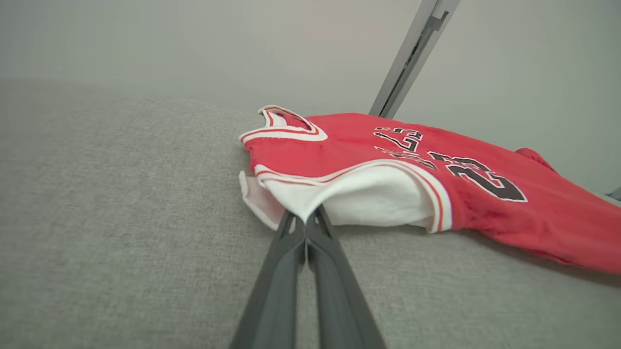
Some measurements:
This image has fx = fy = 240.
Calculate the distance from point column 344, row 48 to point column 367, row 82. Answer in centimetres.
The segment joining point column 344, row 48 and point column 367, row 82 has a length of 10 centimetres.

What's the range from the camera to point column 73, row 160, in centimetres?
The distance from the camera to point column 73, row 160 is 15 centimetres.

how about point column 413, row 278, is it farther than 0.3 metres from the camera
No

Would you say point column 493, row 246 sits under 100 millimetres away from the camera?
No

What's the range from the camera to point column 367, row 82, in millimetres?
In this image, the depth of point column 367, row 82 is roughly 555 millimetres.

